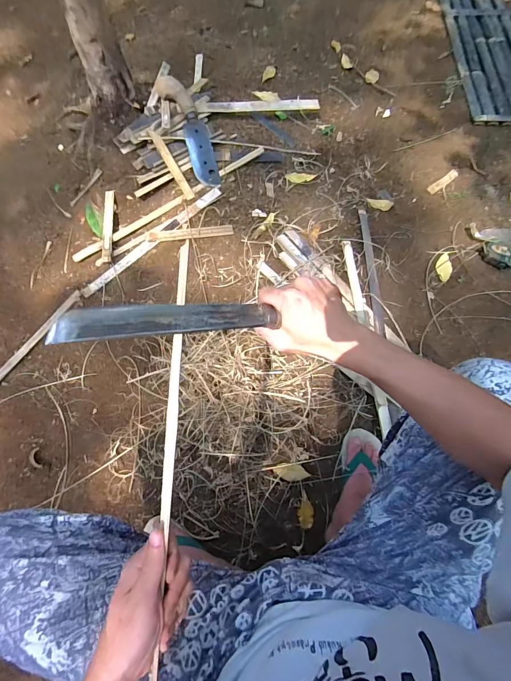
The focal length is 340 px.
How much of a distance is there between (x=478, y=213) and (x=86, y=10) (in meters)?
1.217

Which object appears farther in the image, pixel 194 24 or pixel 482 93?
pixel 194 24

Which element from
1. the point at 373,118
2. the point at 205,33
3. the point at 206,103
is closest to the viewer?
the point at 206,103

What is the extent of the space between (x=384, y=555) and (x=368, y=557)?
0.024m

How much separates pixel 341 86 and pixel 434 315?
1.043 metres

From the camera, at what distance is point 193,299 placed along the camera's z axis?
0.953m

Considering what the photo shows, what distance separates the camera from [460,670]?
0.242 metres

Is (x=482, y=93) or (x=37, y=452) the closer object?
(x=37, y=452)

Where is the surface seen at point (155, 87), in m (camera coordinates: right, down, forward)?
(-0.311, -0.790, 1.076)

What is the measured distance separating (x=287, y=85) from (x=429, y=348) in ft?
3.710

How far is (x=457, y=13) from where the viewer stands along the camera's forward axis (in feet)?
5.182

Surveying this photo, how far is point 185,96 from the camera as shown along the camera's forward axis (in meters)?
1.051

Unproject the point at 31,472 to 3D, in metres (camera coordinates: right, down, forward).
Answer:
(-0.528, 0.311, 0.812)

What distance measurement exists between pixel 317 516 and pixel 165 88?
4.172 feet

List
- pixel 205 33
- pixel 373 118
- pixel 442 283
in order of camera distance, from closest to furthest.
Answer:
pixel 442 283 → pixel 373 118 → pixel 205 33

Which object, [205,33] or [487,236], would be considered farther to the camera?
[205,33]

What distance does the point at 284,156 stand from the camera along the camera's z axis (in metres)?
1.128

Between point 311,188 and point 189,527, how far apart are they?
3.359ft

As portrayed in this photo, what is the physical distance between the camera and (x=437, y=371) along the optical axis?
378mm

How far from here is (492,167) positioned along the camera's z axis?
116.5 centimetres

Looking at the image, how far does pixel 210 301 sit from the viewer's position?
3.148 feet

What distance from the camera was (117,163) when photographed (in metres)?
1.065

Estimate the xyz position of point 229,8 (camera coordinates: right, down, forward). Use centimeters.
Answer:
(-12.0, -153.8, 159.7)
